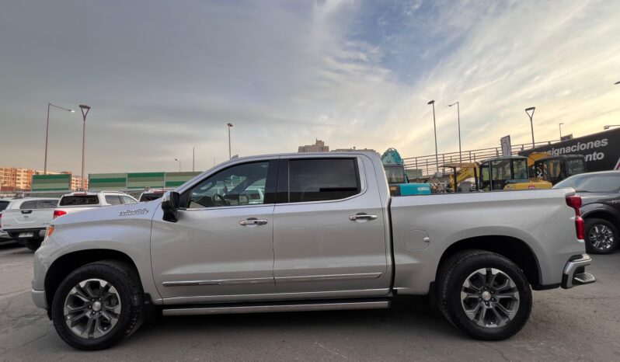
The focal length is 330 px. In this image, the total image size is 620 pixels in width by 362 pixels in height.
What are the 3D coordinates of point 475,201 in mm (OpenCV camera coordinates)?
(1726, 215, 3436)

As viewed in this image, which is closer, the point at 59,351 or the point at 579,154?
the point at 59,351

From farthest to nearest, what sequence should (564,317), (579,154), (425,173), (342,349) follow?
(425,173), (579,154), (564,317), (342,349)

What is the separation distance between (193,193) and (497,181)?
14.0m

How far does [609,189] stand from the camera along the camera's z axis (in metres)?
7.19

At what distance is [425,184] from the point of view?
25.8 ft

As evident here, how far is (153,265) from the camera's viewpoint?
3.39 m

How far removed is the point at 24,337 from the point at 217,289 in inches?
92.4

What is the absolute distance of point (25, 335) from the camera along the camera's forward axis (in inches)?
146

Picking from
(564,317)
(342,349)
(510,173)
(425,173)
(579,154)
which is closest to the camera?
(342,349)

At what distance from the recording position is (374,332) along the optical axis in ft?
11.6

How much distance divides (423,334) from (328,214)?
163 cm

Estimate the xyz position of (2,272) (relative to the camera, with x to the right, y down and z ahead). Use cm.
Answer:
(-667, 198, 713)

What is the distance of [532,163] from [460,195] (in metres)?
17.1

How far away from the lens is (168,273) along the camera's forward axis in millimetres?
3381

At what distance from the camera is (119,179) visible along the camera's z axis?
35469 millimetres

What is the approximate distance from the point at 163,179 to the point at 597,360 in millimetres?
36712

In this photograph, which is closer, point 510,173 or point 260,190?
point 260,190

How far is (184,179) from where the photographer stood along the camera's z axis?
34.0 meters

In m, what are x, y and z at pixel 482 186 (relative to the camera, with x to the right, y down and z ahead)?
(7.82, 0.23, 14.93)

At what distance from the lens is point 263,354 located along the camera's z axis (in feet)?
10.2

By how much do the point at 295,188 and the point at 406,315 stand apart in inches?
82.4

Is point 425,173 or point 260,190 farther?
point 425,173
